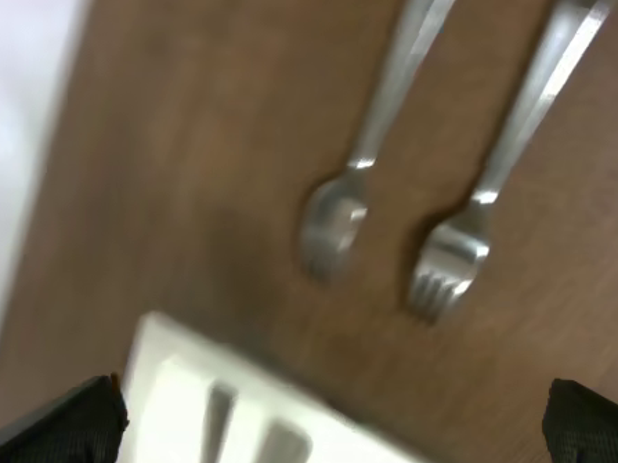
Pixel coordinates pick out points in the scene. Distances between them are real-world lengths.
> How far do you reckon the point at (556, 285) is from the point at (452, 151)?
8.3 centimetres
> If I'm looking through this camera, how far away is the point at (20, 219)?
35.5 centimetres
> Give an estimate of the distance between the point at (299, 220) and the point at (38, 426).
19.8 centimetres
